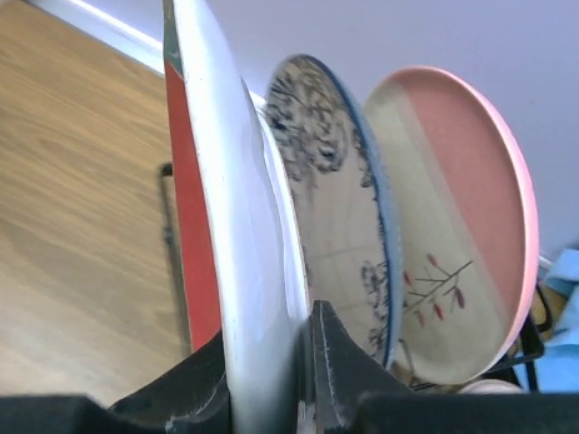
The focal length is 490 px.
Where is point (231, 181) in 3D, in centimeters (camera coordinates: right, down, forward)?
(-1.1, -0.6, 9.1)

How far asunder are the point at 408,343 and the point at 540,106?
0.25 m

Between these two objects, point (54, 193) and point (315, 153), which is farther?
point (54, 193)

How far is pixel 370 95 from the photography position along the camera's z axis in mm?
358

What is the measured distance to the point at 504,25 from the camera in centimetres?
39.6

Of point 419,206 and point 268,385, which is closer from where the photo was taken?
point 268,385

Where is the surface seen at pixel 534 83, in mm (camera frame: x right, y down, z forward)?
(211, -115, 420)

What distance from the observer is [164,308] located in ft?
1.49

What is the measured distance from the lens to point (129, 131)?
1.738ft

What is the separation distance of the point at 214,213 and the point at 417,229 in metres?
0.26

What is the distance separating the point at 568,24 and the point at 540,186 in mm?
177

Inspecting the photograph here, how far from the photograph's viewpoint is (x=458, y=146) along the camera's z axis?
28.5cm

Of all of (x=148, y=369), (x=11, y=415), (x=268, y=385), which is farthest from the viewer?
(x=148, y=369)

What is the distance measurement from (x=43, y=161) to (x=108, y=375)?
0.734ft

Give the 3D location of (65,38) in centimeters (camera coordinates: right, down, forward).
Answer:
(-25.1, -20.0, 56.9)

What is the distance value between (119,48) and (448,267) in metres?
0.46

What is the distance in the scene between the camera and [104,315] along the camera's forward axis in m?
0.44

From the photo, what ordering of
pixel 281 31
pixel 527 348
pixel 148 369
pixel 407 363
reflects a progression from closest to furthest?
pixel 407 363 < pixel 527 348 < pixel 148 369 < pixel 281 31

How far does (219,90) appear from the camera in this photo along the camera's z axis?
3.89 inches

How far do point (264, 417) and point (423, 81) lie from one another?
0.26 metres

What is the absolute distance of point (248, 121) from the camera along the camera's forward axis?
108 millimetres

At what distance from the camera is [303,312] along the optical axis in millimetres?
119

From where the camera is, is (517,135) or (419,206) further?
(517,135)
